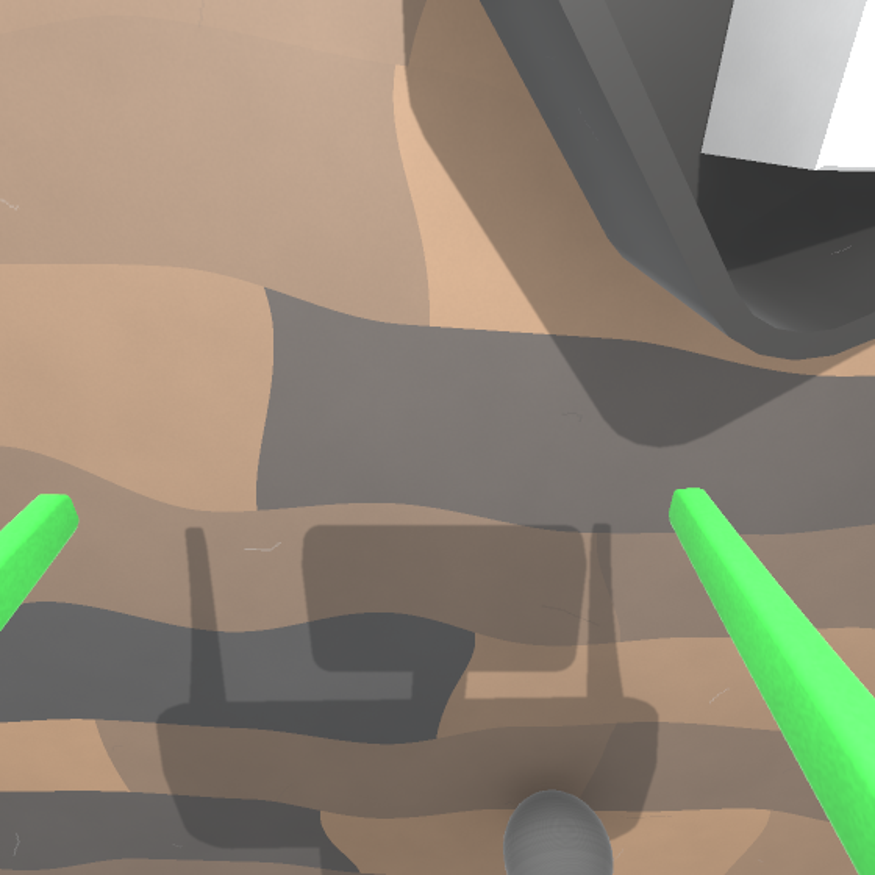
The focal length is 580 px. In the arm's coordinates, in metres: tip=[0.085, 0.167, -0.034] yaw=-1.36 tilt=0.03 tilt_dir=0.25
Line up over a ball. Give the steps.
Ball: pixel (557, 838)
Spot straight below the gripper: (391, 381)
Offset right in the image ≈ 0.057 m
Offset up in the image ≈ -0.174 m
Image right, in the arm's axes = (cos(yaw), sin(yaw)) = (cos(-1.36), sin(-1.36)) = (0.209, -0.978)
Image up, in the arm's axes = (-sin(yaw), cos(yaw)) = (0.978, 0.209)
Move = offset right · image right + offset up · image up = 0.057 · (0.209, -0.978) + (-0.174) · (0.978, 0.209) = (-0.158, -0.092) m
Goal = tip + move = (0.085, 0.167) + (-0.158, -0.092) = (-0.073, 0.075) m
Distance to move = √((-0.158)² + (-0.092)²) = 0.183 m
Lined up before the move (within 0.02 m)? 0.183 ≥ 0.02, so no
